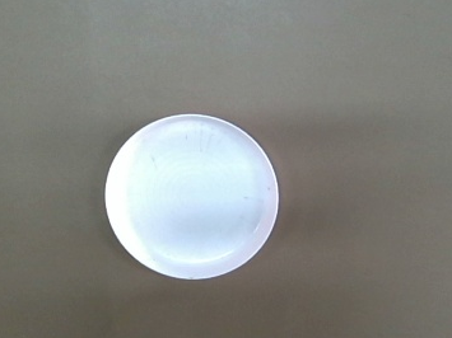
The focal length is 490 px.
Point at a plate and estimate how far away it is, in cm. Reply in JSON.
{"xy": [190, 188], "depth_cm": 54.3}
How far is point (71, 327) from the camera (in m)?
0.589
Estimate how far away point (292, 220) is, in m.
0.558
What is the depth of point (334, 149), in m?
0.536
